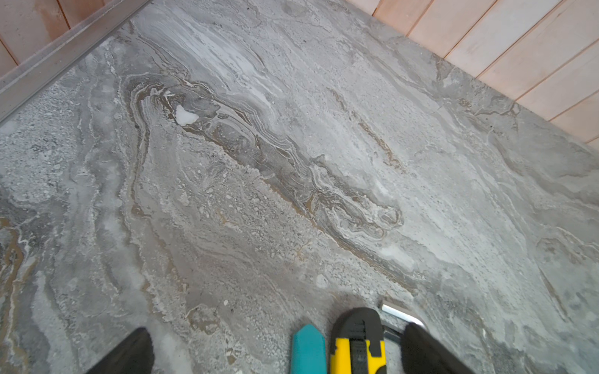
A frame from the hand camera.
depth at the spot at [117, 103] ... 0.210 m
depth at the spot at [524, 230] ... 0.320 m
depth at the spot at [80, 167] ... 0.179 m
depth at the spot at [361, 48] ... 0.363 m
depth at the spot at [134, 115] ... 0.211 m
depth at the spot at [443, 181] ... 0.308 m
